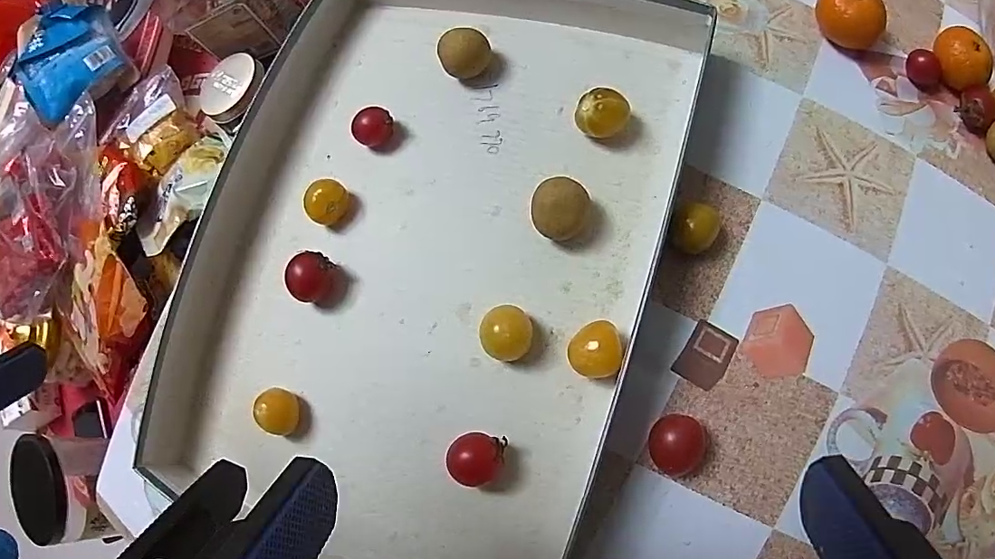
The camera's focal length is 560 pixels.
estimated width of the red cherry tomato at (678, 440): 0.023 m.
